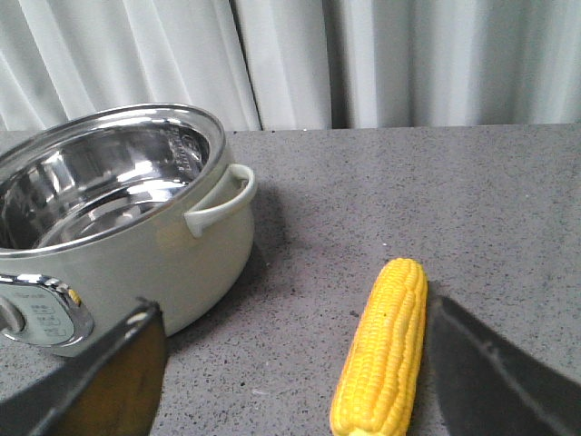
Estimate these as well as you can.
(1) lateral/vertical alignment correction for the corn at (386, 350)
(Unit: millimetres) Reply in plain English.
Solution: Needs 63 mm right and 121 mm down to point at the corn at (386, 350).
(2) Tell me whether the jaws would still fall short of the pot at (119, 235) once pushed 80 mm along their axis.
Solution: Yes
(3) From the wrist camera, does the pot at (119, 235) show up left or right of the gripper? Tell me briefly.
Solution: From what I can see, left.
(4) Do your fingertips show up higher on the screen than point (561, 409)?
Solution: Yes.
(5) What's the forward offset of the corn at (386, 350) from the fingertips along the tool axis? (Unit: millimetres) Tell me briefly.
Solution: Estimated 145 mm.
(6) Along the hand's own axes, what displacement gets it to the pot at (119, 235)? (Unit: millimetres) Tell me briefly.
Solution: It's 119 mm left, 55 mm down and 186 mm forward.
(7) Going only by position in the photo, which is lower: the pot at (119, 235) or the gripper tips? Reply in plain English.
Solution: In the photo, the gripper tips appear lower than the pot at (119, 235).
